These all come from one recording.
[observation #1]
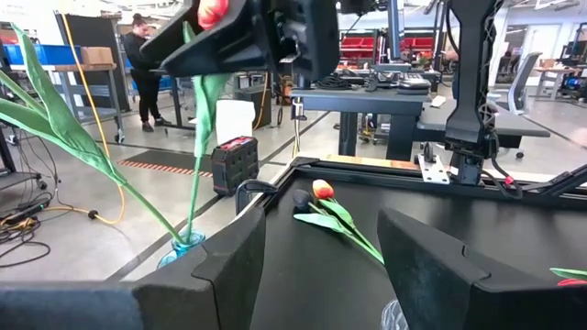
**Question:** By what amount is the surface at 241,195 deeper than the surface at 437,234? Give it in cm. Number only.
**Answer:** 49

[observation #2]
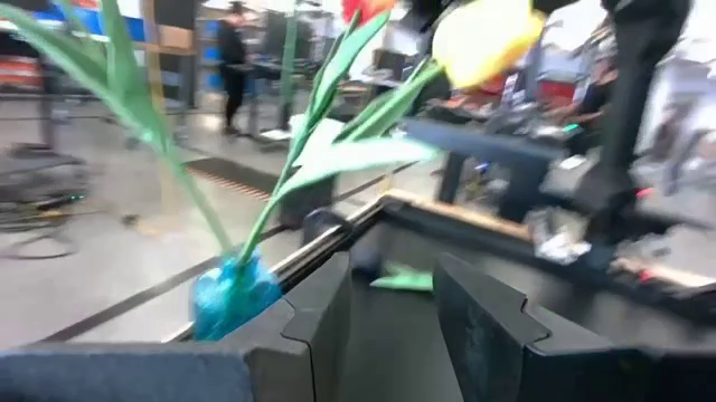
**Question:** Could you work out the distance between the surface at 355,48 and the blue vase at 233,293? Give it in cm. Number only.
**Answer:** 19

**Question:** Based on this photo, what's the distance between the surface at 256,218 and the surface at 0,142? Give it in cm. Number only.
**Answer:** 219

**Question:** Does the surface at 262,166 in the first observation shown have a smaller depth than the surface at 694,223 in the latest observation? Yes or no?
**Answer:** No.

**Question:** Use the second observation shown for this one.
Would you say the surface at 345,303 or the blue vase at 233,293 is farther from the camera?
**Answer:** blue vase at 233,293

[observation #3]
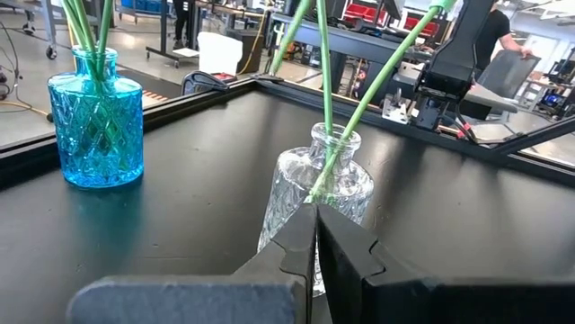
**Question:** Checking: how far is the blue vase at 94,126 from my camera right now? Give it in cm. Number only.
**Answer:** 22

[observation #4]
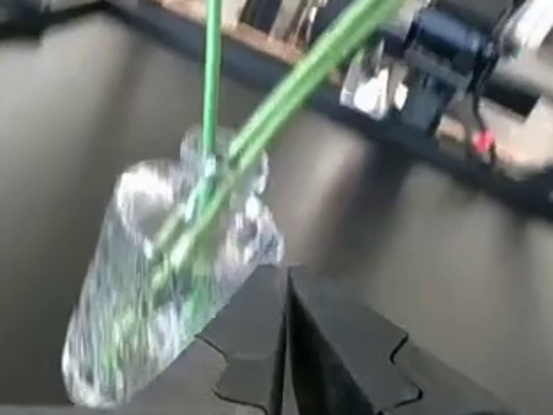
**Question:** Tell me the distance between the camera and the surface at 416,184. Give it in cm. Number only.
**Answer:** 53

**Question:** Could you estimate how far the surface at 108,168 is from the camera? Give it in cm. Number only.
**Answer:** 35

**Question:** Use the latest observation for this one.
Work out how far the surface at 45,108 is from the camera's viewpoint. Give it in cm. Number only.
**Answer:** 38

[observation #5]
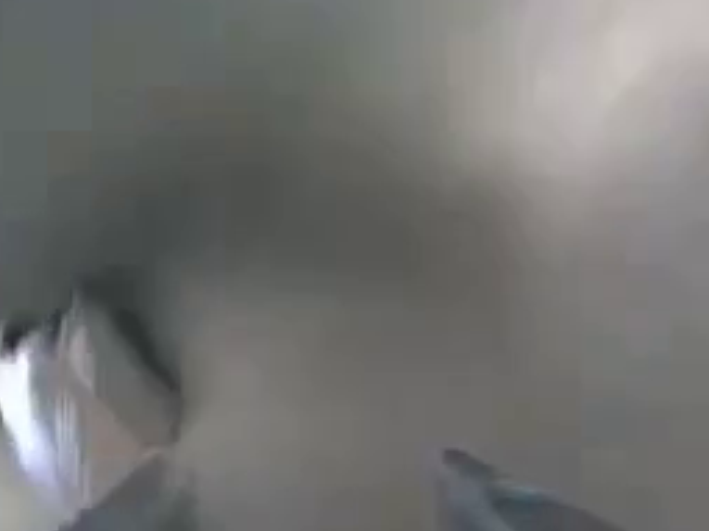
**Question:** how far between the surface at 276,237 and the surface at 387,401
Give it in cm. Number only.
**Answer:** 5

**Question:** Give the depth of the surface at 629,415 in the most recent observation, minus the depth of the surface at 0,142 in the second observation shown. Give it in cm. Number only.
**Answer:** -261

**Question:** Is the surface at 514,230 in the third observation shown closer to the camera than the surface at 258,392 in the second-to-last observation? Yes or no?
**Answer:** No.

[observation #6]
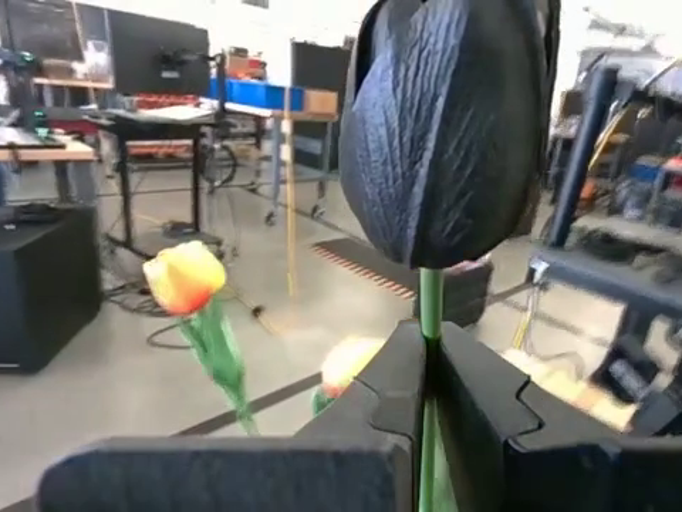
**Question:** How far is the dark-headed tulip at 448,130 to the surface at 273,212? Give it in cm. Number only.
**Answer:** 456

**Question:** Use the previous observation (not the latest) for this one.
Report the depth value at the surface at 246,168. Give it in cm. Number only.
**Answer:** 20

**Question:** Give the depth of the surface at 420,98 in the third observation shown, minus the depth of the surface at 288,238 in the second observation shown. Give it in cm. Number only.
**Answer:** -181

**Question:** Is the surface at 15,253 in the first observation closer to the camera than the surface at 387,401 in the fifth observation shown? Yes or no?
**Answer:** No.

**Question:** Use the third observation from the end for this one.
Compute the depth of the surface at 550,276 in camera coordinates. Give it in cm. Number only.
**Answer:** 48

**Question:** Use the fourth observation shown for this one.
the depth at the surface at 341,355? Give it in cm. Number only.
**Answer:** 7

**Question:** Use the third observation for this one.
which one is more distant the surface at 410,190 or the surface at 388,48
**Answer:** surface at 388,48

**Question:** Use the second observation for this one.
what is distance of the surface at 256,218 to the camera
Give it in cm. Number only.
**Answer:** 262

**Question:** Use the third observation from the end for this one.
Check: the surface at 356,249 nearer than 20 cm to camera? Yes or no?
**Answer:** No.

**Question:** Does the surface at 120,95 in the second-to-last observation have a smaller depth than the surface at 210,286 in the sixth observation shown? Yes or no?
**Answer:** Yes.

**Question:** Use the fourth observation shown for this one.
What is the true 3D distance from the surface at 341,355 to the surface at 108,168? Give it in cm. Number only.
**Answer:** 30

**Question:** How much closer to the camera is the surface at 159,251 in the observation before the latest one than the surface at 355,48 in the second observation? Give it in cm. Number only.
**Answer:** 4

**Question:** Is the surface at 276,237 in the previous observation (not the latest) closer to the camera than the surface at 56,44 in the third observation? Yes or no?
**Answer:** Yes.

